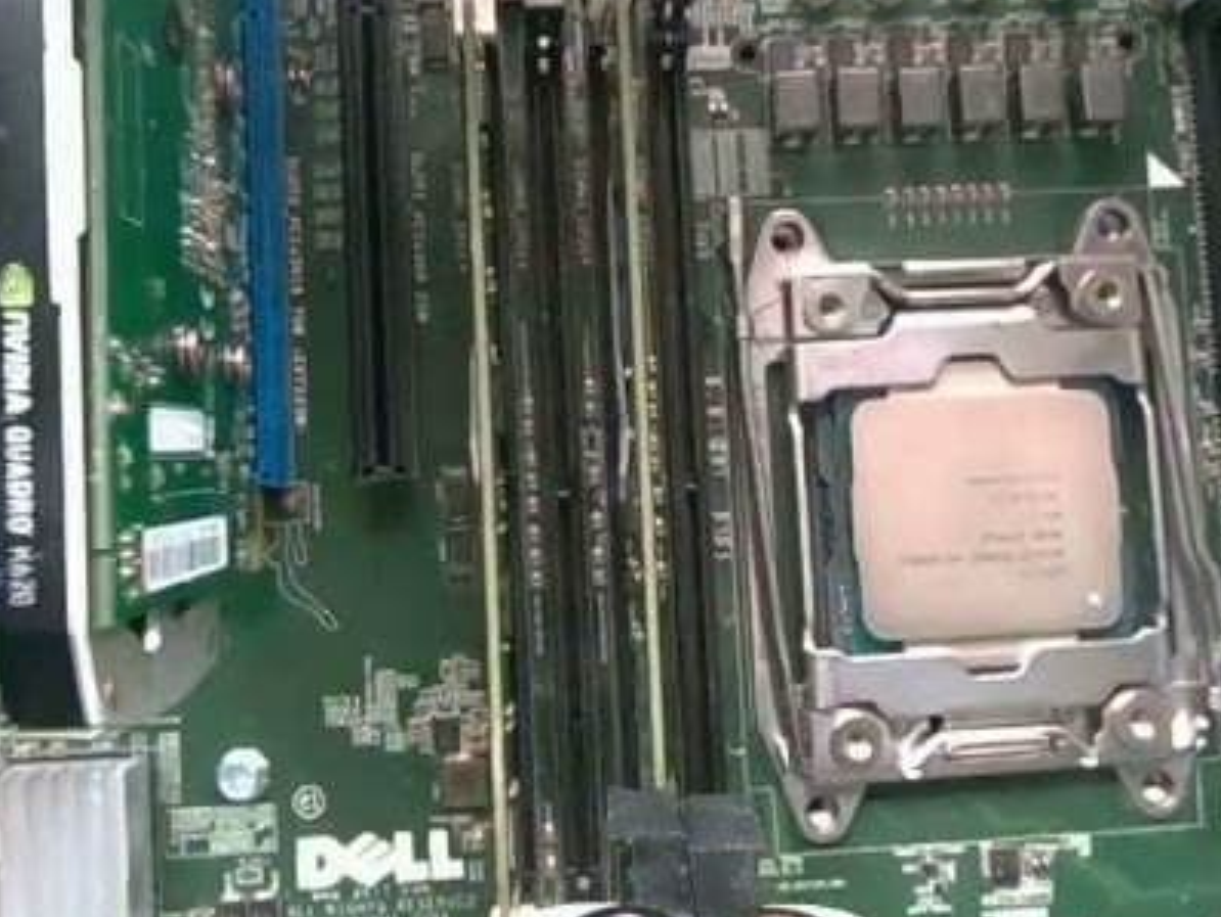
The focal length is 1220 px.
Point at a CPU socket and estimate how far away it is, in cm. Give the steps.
Pixel: (986, 581)
Edges: (959, 261), (997, 775)
Size in the image = √((997 - 959)² + (775 - 261)²) = 515 px
Physical size ≈ 8.4 cm
Distance from the camera = focal length · physical size / size in the image = 1220 · 8.4 / 515 = 19.9 cm
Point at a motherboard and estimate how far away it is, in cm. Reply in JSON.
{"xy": [194, 81], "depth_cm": 16.4}
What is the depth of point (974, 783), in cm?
19.9
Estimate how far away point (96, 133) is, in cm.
13.2
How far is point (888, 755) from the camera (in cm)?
19.4
